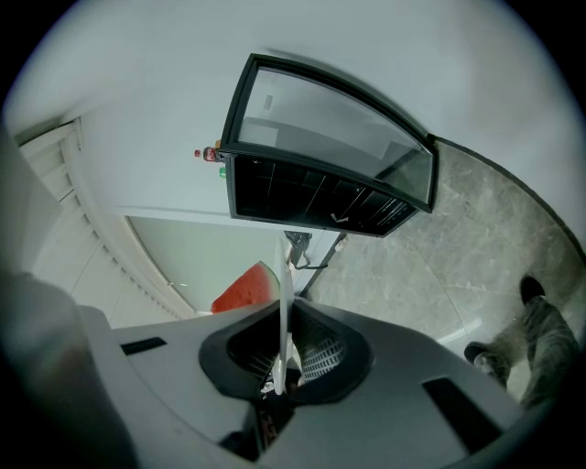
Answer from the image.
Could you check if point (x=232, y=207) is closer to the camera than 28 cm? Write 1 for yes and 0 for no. 0
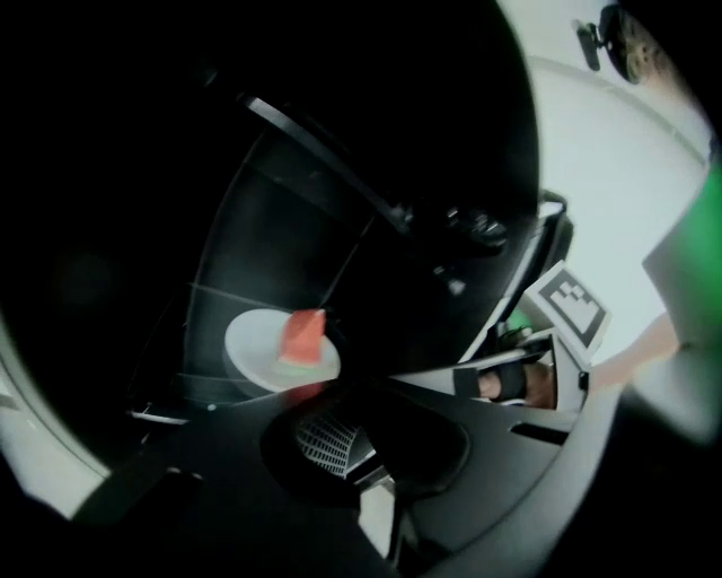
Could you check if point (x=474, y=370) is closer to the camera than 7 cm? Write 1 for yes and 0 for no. 0
